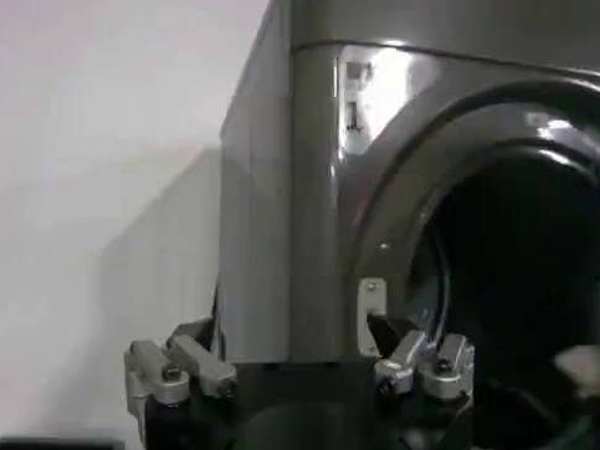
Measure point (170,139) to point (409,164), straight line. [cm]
82.3 cm

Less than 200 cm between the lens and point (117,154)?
yes

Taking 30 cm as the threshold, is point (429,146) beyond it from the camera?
yes

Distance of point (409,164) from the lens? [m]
0.476 m

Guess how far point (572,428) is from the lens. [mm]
613 mm

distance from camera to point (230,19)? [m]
1.228 m

